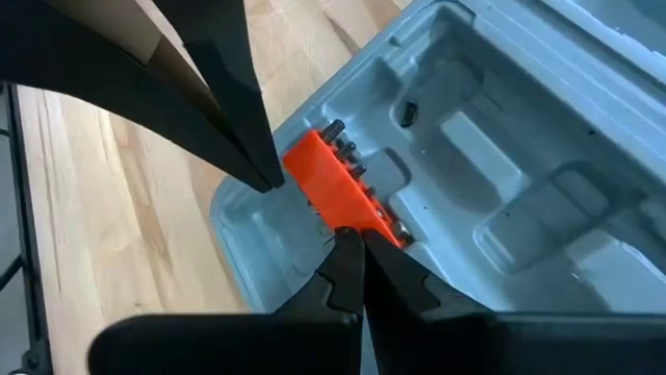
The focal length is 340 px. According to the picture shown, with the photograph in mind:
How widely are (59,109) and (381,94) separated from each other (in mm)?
245

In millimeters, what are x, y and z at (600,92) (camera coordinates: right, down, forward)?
(72, -26, 90)

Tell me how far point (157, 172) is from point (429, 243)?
0.149 m

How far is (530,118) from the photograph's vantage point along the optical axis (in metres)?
0.104

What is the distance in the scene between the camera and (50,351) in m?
0.196

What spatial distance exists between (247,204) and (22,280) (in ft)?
0.639

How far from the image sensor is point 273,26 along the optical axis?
0.539ft

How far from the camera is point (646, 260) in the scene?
81 millimetres

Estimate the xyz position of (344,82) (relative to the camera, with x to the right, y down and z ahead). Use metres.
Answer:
(0.004, -0.039, 0.124)

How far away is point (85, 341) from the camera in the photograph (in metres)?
0.184

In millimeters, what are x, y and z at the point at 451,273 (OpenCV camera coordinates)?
(35, 26, 102)

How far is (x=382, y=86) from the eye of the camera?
12.8 centimetres

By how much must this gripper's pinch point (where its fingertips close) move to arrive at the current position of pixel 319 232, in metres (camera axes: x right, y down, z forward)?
(-0.016, -0.001, 0.025)

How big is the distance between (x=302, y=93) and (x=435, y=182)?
0.234 ft

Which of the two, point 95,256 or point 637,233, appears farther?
point 95,256

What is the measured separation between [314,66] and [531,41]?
8.4cm

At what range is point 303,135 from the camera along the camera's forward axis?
0.414ft

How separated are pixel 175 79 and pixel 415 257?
0.083 m

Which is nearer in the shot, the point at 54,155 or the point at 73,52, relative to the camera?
the point at 73,52

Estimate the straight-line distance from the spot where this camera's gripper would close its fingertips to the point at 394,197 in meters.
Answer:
0.021

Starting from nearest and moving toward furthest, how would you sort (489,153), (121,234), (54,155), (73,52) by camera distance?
(73,52), (489,153), (121,234), (54,155)

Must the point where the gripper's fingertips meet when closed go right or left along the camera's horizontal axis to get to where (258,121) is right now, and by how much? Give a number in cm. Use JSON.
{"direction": "left", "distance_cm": 3.1}

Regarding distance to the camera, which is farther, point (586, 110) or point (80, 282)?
point (80, 282)

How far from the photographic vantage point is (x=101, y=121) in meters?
0.216

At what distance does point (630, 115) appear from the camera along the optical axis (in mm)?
86

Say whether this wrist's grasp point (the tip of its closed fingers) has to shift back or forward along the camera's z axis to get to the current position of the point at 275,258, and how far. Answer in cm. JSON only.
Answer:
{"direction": "forward", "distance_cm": 3.3}

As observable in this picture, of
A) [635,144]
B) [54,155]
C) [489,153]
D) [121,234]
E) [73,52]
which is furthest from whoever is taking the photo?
[54,155]
